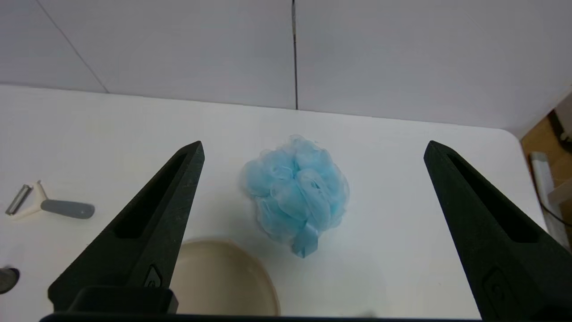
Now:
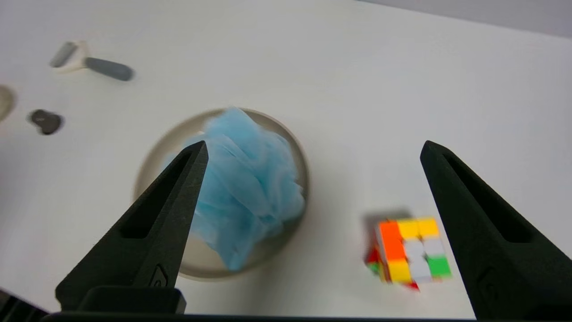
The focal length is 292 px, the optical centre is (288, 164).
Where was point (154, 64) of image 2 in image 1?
[114, 194]
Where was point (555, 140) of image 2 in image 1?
hidden
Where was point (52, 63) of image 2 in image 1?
[10, 210]
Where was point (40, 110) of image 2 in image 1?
out of view
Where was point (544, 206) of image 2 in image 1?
hidden
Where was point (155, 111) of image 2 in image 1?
hidden
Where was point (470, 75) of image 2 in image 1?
[403, 162]
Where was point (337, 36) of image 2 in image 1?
[283, 141]
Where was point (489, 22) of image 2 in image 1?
[409, 113]
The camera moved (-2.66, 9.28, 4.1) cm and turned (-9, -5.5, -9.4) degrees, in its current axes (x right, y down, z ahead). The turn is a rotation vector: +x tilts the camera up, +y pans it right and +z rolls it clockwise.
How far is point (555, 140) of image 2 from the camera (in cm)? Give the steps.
In image 1: hidden, so can't triangulate
Depth ~ 39.1 cm
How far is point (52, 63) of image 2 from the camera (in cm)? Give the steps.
In image 1: (10, 210)
Lens distortion: small
Corrected for the turn = (10, 210) rotated by (9, 5.5, 9.4) degrees = (59, 122)
Parallax in y = 122 - 63 = 59 px
Pixels from centre = 122 - 164 = -42 px
Depth = (focal length * move down - pixels from centre * move ahead) / parallax = (292 * 9.28 - (-42) * 4.1) / 59 = (2709.76 - (-172.2)) / 59 = 2881.96 / 59 = 48.8 cm
